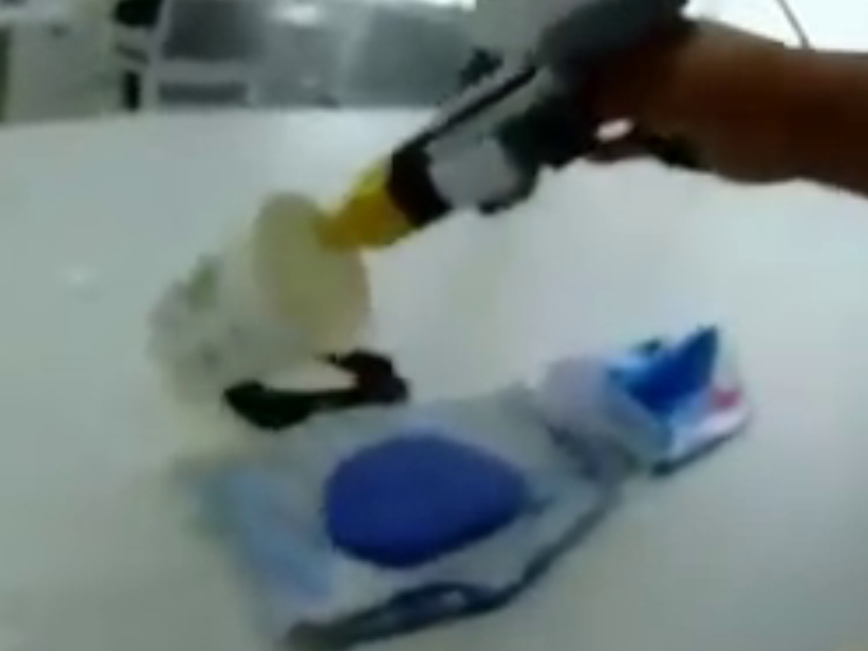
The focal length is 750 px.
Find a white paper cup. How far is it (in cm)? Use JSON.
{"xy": [278, 299], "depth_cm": 28.5}
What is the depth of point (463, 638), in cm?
29.0
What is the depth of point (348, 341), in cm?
30.6
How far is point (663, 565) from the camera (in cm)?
34.8
